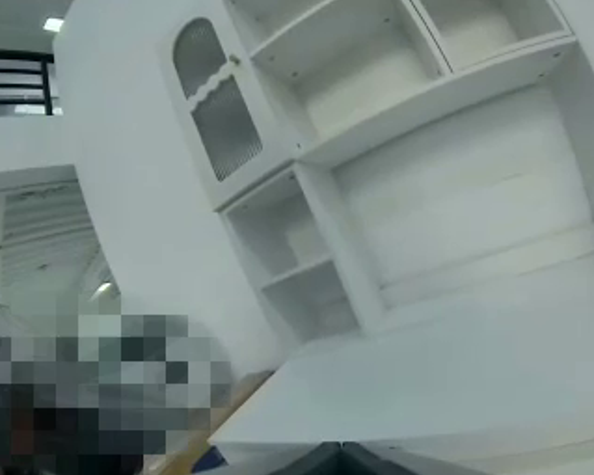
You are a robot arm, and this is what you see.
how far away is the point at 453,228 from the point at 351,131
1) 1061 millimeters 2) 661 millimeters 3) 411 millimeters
3
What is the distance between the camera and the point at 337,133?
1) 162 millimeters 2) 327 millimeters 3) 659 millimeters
3
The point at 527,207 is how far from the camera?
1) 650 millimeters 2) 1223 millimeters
1
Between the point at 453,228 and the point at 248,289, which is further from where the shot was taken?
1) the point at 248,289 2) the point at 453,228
1
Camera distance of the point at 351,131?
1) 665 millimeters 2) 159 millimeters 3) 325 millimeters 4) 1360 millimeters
1
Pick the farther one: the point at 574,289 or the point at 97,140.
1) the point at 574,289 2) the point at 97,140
2
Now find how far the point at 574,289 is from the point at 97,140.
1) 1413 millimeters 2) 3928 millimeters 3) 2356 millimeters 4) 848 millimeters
3
